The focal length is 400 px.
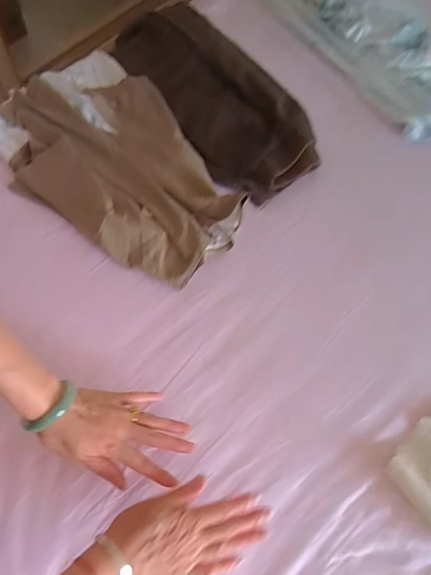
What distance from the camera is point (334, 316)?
23.87 inches

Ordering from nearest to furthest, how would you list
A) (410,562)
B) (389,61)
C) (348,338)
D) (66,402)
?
(66,402)
(410,562)
(348,338)
(389,61)

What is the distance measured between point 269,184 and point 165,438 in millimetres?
381

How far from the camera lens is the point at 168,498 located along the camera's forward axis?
1.261 ft

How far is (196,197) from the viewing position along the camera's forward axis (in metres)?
0.58

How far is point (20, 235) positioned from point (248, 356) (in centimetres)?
36.7

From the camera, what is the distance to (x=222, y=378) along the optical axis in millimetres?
535

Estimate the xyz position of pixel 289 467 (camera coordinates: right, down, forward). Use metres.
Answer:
(0.093, 0.230, 0.493)

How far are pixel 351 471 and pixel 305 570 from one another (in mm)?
129

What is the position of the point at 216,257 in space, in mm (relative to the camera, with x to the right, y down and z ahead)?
(-1, -38, 579)

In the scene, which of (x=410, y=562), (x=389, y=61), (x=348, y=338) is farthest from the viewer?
(x=389, y=61)

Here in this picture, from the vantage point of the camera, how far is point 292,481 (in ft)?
1.59

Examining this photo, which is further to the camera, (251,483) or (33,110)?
(33,110)

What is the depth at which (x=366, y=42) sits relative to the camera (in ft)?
2.44

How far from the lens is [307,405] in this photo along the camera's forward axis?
535 millimetres

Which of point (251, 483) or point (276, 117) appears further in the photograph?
point (276, 117)

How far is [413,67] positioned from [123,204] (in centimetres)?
52.9

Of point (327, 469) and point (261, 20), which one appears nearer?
point (327, 469)

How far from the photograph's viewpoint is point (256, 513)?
0.41 metres

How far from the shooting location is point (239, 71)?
67.8cm

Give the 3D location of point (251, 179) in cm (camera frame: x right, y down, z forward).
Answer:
(4.9, -15.2, 61.6)

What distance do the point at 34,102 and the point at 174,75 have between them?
0.719 feet

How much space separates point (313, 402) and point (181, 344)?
19.4 centimetres
